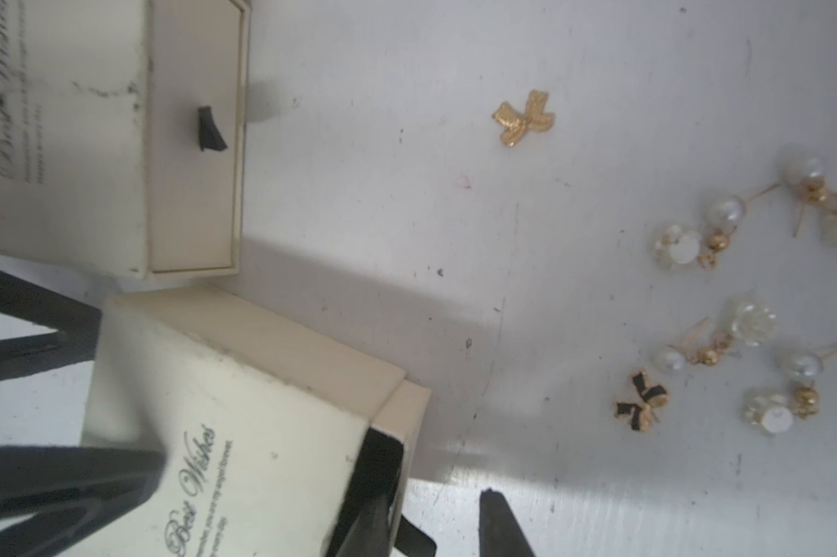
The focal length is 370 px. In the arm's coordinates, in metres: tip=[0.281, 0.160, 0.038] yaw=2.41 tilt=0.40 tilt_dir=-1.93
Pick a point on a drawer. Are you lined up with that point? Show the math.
Drawer: pixel (415, 404)
Spot straight below the gripper: (428, 453)
Offset right in the image ~ -0.003 m
Offset up in the image ~ 0.021 m
Image right, in the arm's axes = (cos(yaw), sin(yaw)) = (cos(2.41), sin(2.41)) = (-0.744, 0.668)
Image up, in the arm's axes = (-sin(yaw), cos(yaw)) = (-0.668, -0.744)
Move = offset right * image right + offset up * image up = -0.003 * (-0.744, 0.668) + 0.021 * (-0.668, -0.744) = (-0.012, -0.018) m
Goal = tip + move = (0.281, 0.160) + (-0.012, -0.018) = (0.269, 0.142) m
Length of the move = sqrt((-0.012)**2 + (-0.018)**2) = 0.022 m
Lined up (within 0.02 m)? 0.022 >= 0.02, so no
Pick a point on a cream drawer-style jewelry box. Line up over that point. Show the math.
Cream drawer-style jewelry box: pixel (228, 443)
Spot straight below the gripper: (428, 453)
Offset right in the image ~ -0.048 m
Offset up in the image ~ 0.016 m
Image right, in the arm's axes = (cos(yaw), sin(yaw)) = (cos(2.41), sin(2.41)) = (-0.744, 0.668)
Image up, in the arm's axes = (-sin(yaw), cos(yaw)) = (-0.668, -0.744)
Move = offset right * image right + offset up * image up = -0.048 * (-0.744, 0.668) + 0.016 * (-0.668, -0.744) = (0.025, -0.044) m
Goal = tip + move = (0.281, 0.160) + (0.025, -0.044) = (0.306, 0.116) m
Length of the move = sqrt(0.025**2 + (-0.044)**2) = 0.051 m
Lined up before moving (within 0.02 m)? 0.051 >= 0.02, so no
